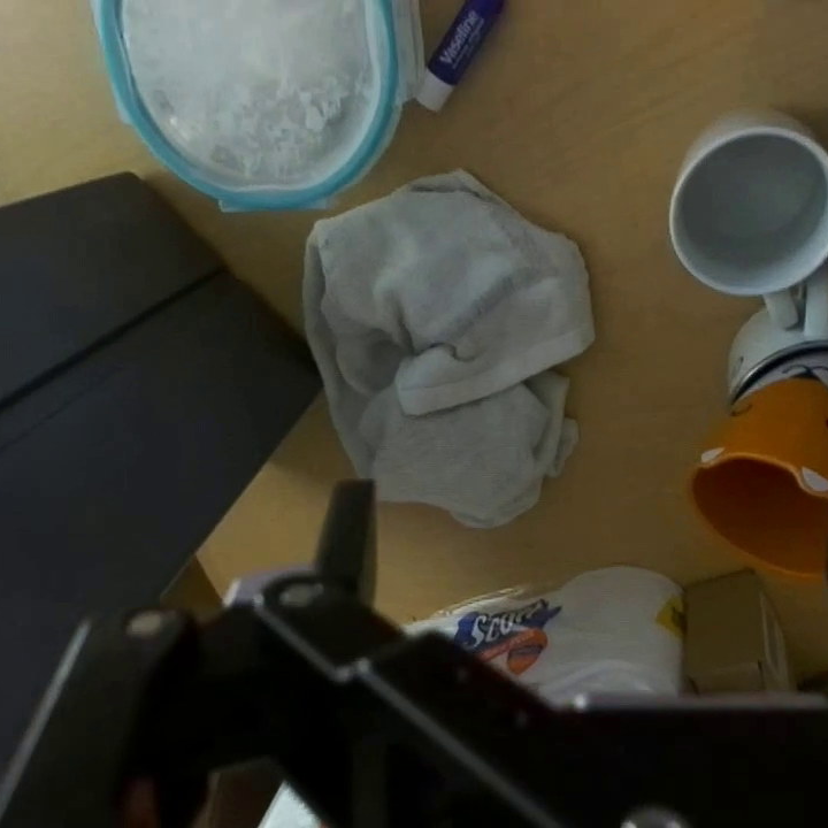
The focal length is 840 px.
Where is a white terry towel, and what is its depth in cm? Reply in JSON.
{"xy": [449, 314], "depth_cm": 48.3}
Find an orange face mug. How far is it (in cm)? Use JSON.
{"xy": [806, 441], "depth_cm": 36.4}
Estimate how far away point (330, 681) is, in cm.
9.8
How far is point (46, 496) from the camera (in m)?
0.364
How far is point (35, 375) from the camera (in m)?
0.396
